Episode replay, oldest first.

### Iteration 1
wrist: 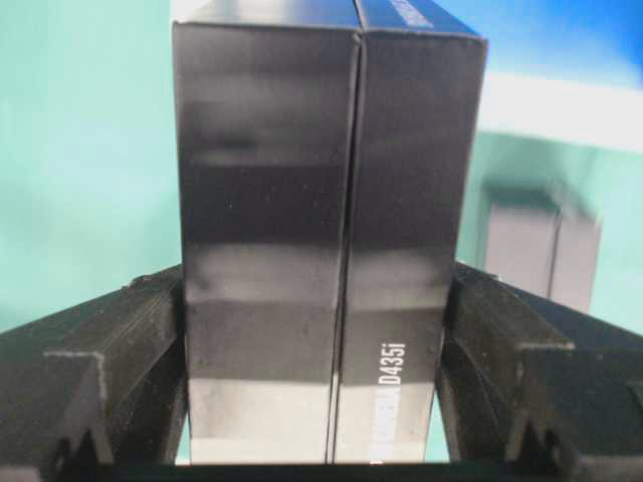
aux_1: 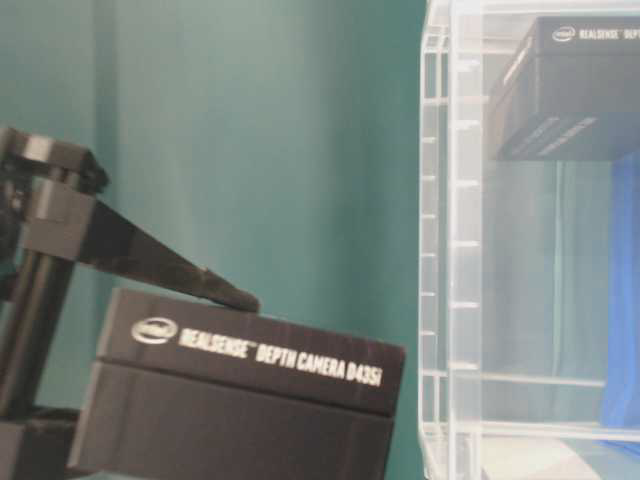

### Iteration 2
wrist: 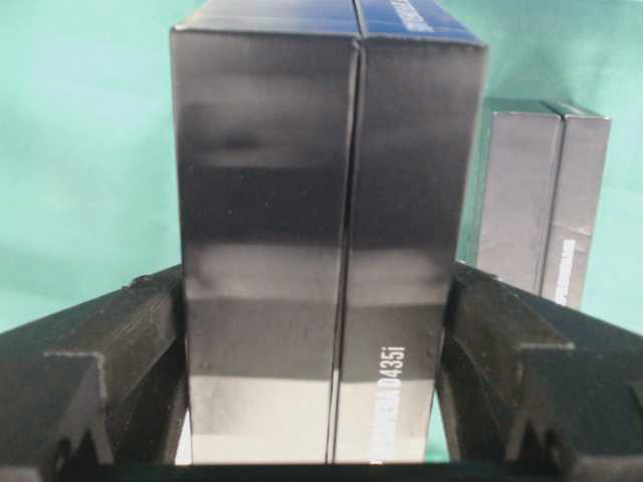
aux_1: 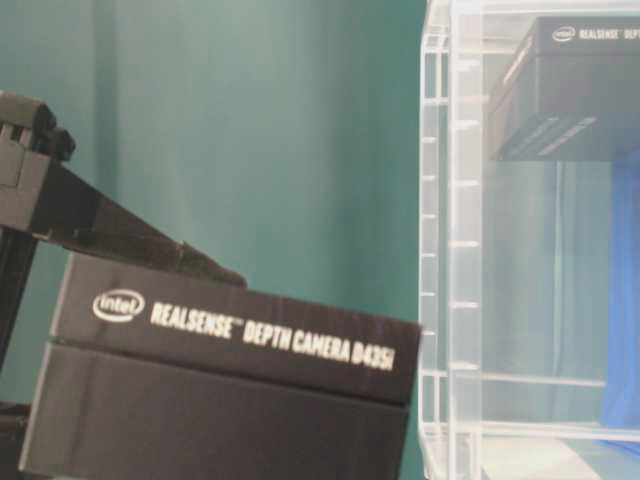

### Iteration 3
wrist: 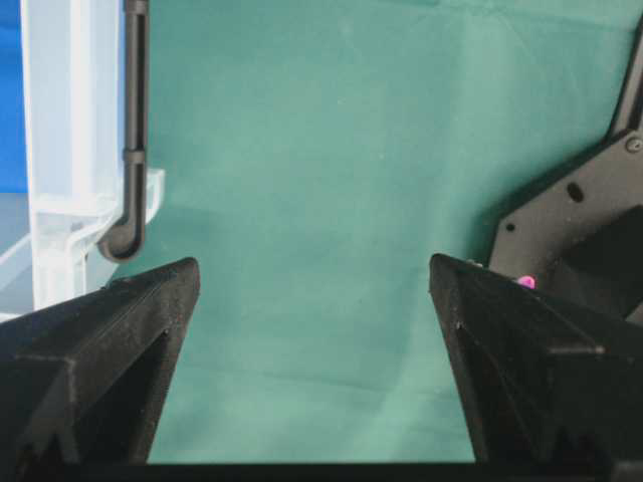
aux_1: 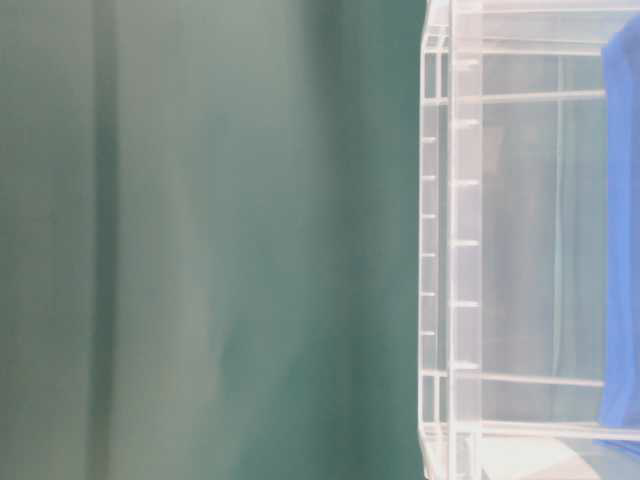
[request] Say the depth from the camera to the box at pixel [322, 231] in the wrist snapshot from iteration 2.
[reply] About 111 mm.
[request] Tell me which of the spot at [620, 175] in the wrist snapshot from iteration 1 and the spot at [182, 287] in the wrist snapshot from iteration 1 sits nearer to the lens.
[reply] The spot at [182, 287] in the wrist snapshot from iteration 1 is closest.
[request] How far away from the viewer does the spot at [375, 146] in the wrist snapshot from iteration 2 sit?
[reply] Around 104 mm.
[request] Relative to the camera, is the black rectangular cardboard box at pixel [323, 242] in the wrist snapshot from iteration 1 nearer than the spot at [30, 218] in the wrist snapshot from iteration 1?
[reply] yes
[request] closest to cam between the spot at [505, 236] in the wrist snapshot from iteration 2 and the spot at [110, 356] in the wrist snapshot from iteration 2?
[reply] The spot at [110, 356] in the wrist snapshot from iteration 2 is in front.
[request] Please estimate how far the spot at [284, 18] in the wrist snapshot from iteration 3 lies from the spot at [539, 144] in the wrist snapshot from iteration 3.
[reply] The distance is about 159 mm.
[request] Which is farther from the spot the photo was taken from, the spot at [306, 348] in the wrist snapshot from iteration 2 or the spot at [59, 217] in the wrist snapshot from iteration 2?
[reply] The spot at [59, 217] in the wrist snapshot from iteration 2 is deeper.
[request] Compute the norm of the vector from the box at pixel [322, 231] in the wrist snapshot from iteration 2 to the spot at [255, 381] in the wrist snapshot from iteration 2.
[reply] That's roughly 34 mm.
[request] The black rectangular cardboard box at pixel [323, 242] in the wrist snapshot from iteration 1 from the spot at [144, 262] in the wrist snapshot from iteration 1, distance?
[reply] roughly 320 mm
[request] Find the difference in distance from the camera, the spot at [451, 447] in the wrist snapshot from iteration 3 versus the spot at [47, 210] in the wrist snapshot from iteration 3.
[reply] About 227 mm.
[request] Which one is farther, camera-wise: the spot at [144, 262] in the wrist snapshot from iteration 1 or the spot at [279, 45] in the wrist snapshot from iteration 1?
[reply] The spot at [144, 262] in the wrist snapshot from iteration 1 is the farther one.
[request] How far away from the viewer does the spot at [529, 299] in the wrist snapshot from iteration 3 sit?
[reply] 115 mm from the camera.
